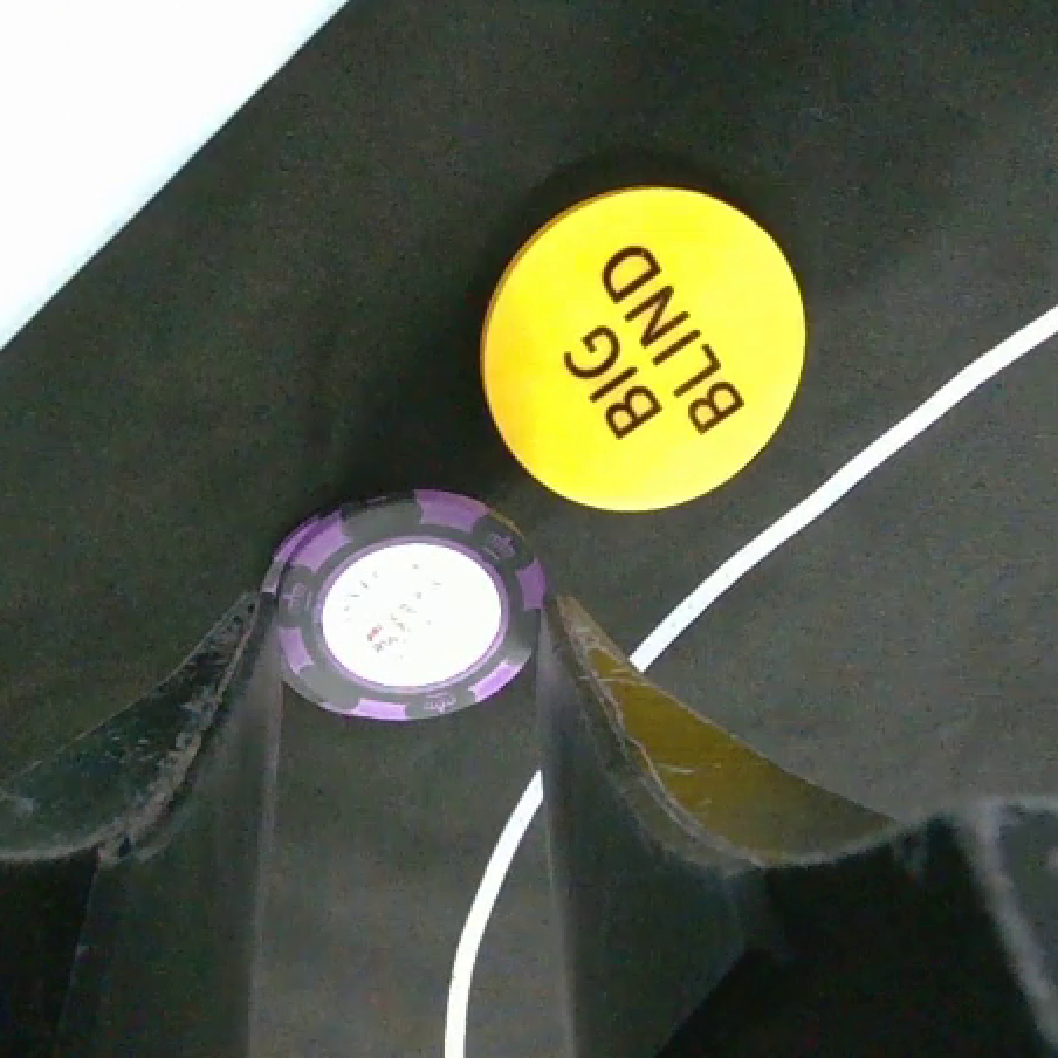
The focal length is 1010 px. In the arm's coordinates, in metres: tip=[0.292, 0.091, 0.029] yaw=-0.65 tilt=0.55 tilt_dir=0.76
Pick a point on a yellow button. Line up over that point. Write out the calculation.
Yellow button: at (642, 333)
Going straight down, the gripper lands at: (415, 610)
Error right in the picture ≈ 0.036 m
Error up in the picture ≈ 0.039 m
Picture right, in the arm's axes = (cos(yaw), sin(yaw)) = (cos(-0.65), sin(-0.65)) = (0.796, -0.605)
Picture up, in the arm's axes = (-sin(yaw), cos(yaw)) = (0.605, 0.796)
Move = error right × picture right + error up × picture up = 0.036 × (0.796, -0.605) + 0.039 × (0.605, 0.796) = (0.052, 0.009) m
Target = tip + move = (0.292, 0.091) + (0.052, 0.009) = (0.344, 0.100) m
Length of the move = √(0.052² + 0.009²) = 0.053 m
Lined up before moving (within 0.02 m)? 0.053 ≥ 0.02, so no
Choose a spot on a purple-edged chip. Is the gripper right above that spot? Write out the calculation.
Purple-edged chip: at (401, 576)
Going straight down, the gripper lands at: (415, 610)
Error right in the picture ≈ -0.002 m
Error up in the picture ≈ 0.006 m
Picture right, in the arm's axes = (cos(yaw), sin(yaw)) = (cos(-0.65), sin(-0.65)) = (0.796, -0.605)
Picture up, in the arm's axes = (-sin(yaw), cos(yaw)) = (0.605, 0.796)
Move = error right × picture right + error up × picture up = -0.002 × (0.796, -0.605) + 0.006 × (0.605, 0.796) = (0.002, 0.006) m
Target = tip + move = (0.292, 0.091) + (0.002, 0.006) = (0.294, 0.097) m
Length of the move = √(0.002² + 0.006²) = 0.006 m
Lined up (within 0.02 m)? 0.006 < 0.02, so yes
